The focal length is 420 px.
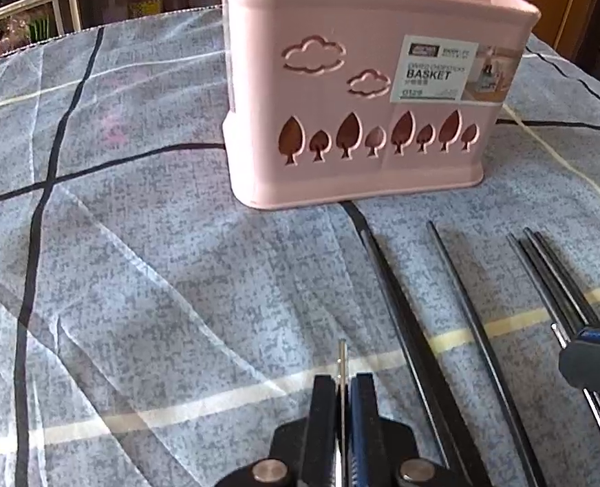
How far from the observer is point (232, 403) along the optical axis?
14.0 cm

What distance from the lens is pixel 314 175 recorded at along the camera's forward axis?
0.685 feet

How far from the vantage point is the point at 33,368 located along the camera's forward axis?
143 millimetres

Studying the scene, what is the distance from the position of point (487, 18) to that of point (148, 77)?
0.257m

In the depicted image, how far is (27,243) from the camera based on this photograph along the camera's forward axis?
0.618 feet

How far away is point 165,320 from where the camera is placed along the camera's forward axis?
161 millimetres

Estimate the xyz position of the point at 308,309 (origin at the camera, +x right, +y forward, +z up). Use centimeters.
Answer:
(0.3, 16.8, -2.6)

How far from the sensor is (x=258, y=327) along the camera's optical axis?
162 millimetres

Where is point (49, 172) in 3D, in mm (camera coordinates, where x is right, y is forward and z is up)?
(-156, 227, 46)

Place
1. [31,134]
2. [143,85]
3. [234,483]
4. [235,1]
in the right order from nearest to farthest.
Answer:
[234,483], [235,1], [31,134], [143,85]

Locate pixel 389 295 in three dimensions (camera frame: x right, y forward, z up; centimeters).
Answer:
(3.7, 17.4, -2.2)

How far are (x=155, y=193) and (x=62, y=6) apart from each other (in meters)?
1.010

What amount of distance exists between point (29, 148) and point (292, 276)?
8.46 inches

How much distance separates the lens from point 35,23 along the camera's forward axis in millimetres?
876

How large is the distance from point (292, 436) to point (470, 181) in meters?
0.191

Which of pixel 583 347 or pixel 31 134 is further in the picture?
pixel 31 134

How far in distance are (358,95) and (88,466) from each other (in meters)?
0.184

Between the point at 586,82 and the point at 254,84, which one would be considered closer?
the point at 254,84

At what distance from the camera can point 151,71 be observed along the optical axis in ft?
1.037

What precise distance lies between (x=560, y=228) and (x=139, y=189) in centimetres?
23.4

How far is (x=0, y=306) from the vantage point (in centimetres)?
16.2

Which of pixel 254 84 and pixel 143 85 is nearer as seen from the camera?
pixel 254 84

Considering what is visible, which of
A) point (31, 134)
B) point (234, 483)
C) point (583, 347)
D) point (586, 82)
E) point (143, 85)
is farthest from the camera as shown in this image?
point (586, 82)
